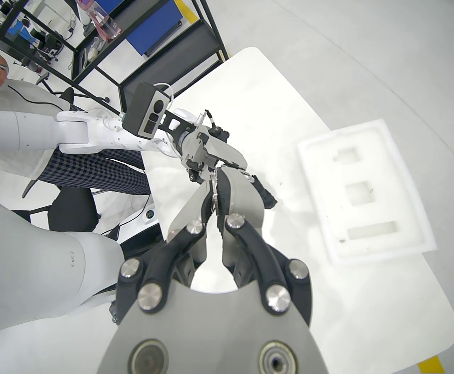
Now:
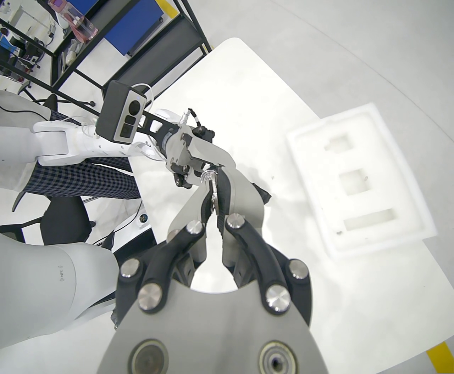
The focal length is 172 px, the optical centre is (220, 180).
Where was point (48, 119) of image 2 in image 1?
[68, 110]
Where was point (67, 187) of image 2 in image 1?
[79, 178]
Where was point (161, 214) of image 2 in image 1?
[168, 210]
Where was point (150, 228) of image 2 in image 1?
[157, 224]
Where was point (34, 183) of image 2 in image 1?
[49, 173]
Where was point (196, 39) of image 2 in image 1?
[213, 45]
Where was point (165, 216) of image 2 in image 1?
[171, 213]
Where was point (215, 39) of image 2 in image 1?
[231, 46]
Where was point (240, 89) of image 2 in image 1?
[254, 96]
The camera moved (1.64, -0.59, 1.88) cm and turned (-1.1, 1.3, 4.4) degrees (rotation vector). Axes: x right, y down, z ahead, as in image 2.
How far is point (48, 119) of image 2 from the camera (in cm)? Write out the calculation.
Same point in image 1: (68, 110)
Lens distortion: too large to triangulate
Estimated depth ≈ 62.8 cm
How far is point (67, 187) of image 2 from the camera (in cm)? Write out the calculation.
Same point in image 1: (79, 178)
Lens distortion: too large to triangulate
Estimated depth ≈ 73.2 cm
